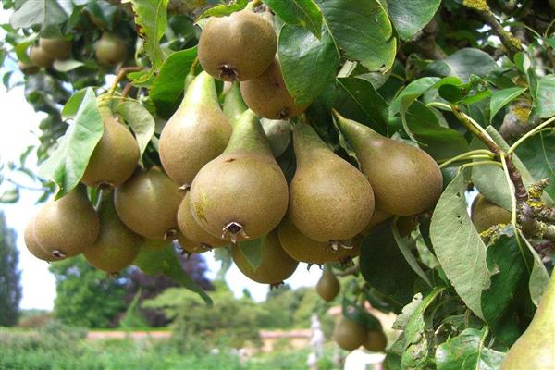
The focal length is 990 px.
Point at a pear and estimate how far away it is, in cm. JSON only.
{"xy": [240, 187], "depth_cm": 62.7}
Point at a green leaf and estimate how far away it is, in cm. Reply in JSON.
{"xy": [460, 245], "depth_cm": 64.9}
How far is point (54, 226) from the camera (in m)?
0.75
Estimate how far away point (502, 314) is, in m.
0.64
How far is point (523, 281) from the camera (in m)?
0.65
